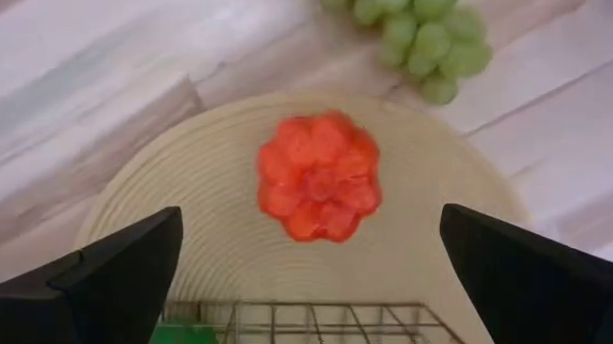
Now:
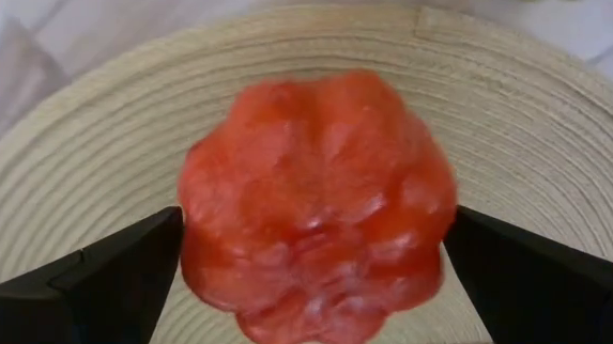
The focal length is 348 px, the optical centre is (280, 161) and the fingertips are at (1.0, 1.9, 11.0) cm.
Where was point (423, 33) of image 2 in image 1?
[383, 112]
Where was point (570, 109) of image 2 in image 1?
[454, 157]
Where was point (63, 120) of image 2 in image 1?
[198, 129]
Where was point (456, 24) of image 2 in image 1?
[399, 109]
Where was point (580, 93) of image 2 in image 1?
[458, 149]
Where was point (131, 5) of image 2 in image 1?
[247, 79]
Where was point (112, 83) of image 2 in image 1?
[228, 114]
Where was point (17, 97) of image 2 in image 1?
[175, 115]
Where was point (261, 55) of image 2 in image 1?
[305, 110]
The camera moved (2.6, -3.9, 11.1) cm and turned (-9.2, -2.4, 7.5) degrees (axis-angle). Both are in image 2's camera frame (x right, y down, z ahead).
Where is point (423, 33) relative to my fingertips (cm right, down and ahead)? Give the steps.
Same point in image 1: (383, 112)
Lens distortion: small
With the camera's turn undone = (383, 112) rotated by (9.2, 2.4, -7.5) degrees = (392, 37)
Shift in x = 392 - 423 = -31 px
Pixels from centre = 392 - 280 = 112 px
Depth = (focal length * move right - pixels from centre * move ahead) / shift = (348 * 2.6 - 112 * 11.1) / (-31) = (904.8 - 1243.2) / (-31) = -338.4 / (-31) = 10.9 cm
Right of the camera = (x - centre x) * depth / focal length = (423 - 280) * 10.9 / 348 = 4.5 cm
Down from the camera = (y - centre y) * depth / focal length = (33 - 161) * 10.9 / 348 = -4.0 cm
From the fingertips = (right, down, depth) - fingertips = (4.5, -4.0, 10.9) - (1.0, 1.9, 11.0) = (3.5, -5.9, -0.1) cm
Would the fingertips close on that exact spot? no
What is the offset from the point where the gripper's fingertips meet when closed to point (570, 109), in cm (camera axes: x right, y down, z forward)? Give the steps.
Same point in image 1: (454, 157)
Lens distortion: small
With the camera's turn undone = (454, 157) rotated by (9.2, 2.4, -7.5) degrees = (471, 75)
Shift in x = 471 - 570 = -99 px
Pixels from centre = 471 - 280 = 191 px
Depth = (focal length * move right - pixels from centre * move ahead) / shift = (348 * 2.6 - 191 * 11.1) / (-99) = (904.8 - 2120.1) / (-99) = -1215.3 / (-99) = 12.3 cm
Right of the camera ~ 10.4 cm
Down from the camera ~ -1.9 cm
From the fingertips = (right, down, depth) - fingertips = (10.4, -1.9, 12.3) - (1.0, 1.9, 11.0) = (9.4, -3.8, 1.3) cm
Would the fingertips close on that exact spot? no
